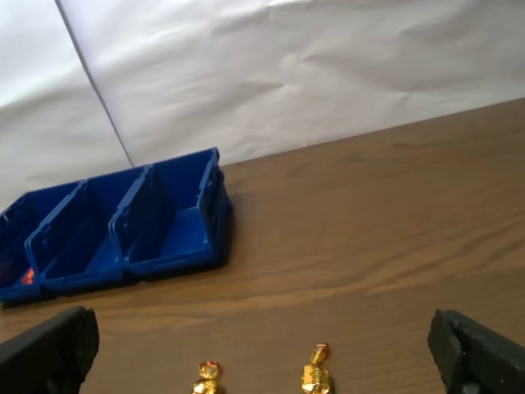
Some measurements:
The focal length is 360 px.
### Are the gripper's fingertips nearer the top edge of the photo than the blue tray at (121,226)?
No.

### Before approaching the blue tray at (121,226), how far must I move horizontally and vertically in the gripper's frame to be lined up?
159 mm left, 129 mm down.

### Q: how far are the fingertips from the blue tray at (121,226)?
319 mm.

